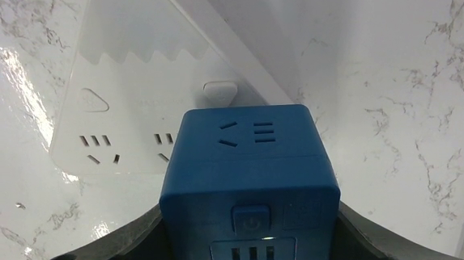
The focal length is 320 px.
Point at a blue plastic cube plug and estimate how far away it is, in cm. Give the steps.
Location: (251, 203)
Edges: (160, 205), (339, 196)
Size in the image = √((339 − 160)² + (205 − 196)²) = 179 px
Physical size ≈ 5.8 cm
Depth = focal length × physical size / size in the image = 320 × 5.8 / 179 = 10.4 cm
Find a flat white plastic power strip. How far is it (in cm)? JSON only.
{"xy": [121, 114], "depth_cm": 16.0}
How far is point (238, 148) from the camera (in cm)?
11.5
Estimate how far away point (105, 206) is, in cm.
24.3
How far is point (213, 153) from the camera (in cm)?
11.4
